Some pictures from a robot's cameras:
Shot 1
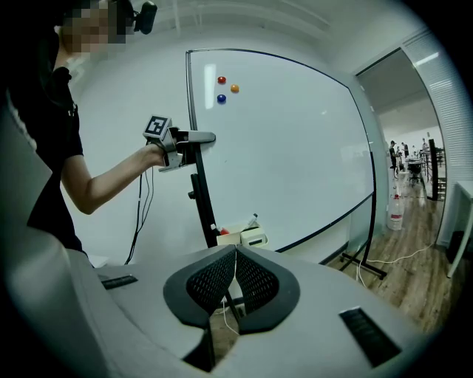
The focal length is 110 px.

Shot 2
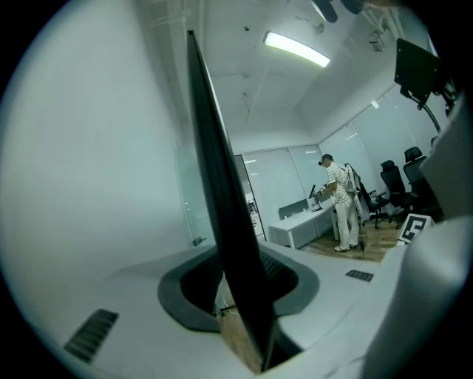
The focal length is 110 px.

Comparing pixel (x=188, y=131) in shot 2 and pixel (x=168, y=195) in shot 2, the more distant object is pixel (x=188, y=131) in shot 2.
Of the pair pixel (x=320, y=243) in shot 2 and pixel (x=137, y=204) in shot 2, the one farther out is pixel (x=320, y=243) in shot 2.
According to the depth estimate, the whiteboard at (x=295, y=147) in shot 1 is 35.9 cm from the camera.
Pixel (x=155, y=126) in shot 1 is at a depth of 23.3 cm.
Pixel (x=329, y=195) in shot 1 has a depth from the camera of 39.7 cm.
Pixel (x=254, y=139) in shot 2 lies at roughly 236.3 cm from the camera.
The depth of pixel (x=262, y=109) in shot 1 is 33.2 cm.
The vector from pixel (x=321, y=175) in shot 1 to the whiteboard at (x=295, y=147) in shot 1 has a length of 16.2 cm.
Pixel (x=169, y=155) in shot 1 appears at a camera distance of 27.0 cm.
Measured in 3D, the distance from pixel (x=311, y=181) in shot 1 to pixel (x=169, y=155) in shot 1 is 48.0 cm.
